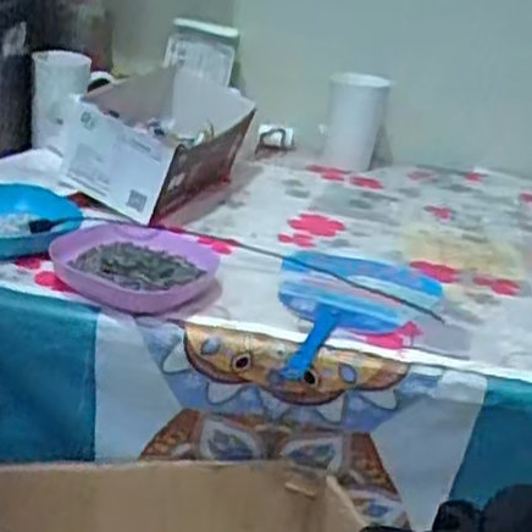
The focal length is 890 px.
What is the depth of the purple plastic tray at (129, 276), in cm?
81.0
